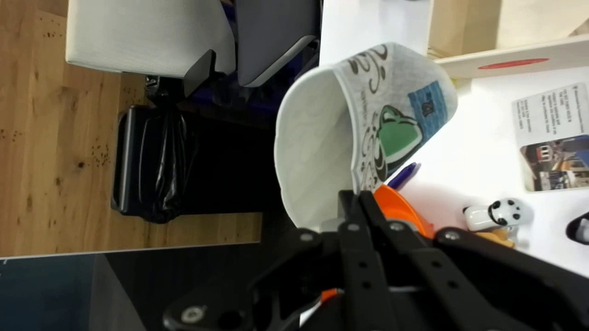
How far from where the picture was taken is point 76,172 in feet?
4.82

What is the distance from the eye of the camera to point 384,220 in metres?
0.14

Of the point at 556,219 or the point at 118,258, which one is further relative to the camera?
the point at 118,258

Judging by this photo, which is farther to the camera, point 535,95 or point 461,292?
point 535,95

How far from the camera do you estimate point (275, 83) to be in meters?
1.22

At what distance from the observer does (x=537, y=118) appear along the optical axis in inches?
11.63

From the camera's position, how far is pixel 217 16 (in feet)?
4.29

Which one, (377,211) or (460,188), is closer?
(377,211)

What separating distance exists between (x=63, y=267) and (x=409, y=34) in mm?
5288

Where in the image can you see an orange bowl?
[398, 208]

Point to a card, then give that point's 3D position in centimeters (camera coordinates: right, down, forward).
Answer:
(550, 110), at (21.6, -4.9, 28.8)

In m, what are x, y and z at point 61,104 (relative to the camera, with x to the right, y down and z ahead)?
(-1.002, -0.270, 1.436)

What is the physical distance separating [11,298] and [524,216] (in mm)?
5431

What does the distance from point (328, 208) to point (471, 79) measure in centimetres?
24.9

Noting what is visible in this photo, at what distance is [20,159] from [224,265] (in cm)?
125.8

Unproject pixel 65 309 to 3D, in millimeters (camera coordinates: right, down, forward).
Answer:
(-2984, 1825, 4352)

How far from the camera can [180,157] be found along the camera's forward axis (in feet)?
4.77

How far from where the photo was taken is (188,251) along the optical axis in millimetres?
2663

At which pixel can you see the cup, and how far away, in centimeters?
[395,110], 17.2 centimeters

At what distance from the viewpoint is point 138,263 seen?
3.62 metres
